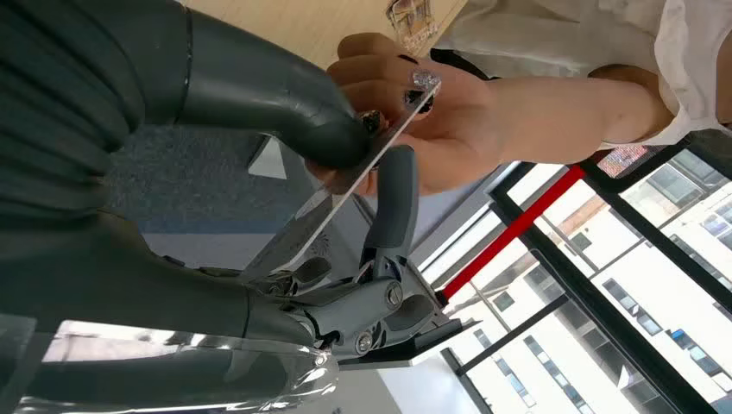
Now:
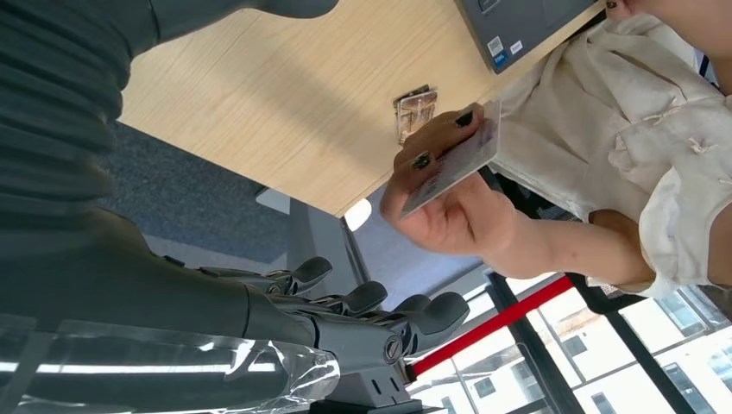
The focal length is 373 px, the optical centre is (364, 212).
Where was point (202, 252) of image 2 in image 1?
[208, 237]
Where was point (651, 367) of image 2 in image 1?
[659, 240]
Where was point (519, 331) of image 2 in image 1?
[530, 239]
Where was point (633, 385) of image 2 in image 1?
[642, 262]
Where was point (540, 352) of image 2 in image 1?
[553, 253]
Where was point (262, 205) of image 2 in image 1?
[256, 176]
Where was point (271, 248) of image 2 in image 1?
[275, 217]
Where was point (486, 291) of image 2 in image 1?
[490, 209]
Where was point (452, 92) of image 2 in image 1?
out of view
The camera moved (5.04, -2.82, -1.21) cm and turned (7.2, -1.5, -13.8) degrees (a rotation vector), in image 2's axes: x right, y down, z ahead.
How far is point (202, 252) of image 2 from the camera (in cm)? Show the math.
Match in image 1: (208, 237)
Lens distortion: small
Corrected for the turn = (208, 237) rotated by (-7.2, 1.5, 13.8) degrees = (211, 247)
Disparity in x = 211 - 202 = 9 px, too small to triangulate
Depth ≈ 183.5 cm
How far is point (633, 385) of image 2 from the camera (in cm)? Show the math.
Match in image 1: (642, 262)
Lens distortion: small
Corrected for the turn = (642, 262) rotated by (-7.2, 1.5, 13.8) degrees = (641, 383)
Disparity in x = 641 - 633 = 8 px, too small to triangulate
Depth ≈ 270.2 cm
